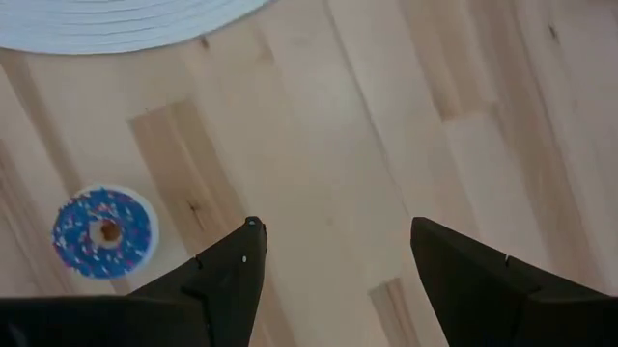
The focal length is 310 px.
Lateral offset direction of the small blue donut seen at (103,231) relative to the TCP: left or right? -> left
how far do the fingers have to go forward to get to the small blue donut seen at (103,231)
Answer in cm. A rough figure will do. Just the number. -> 4
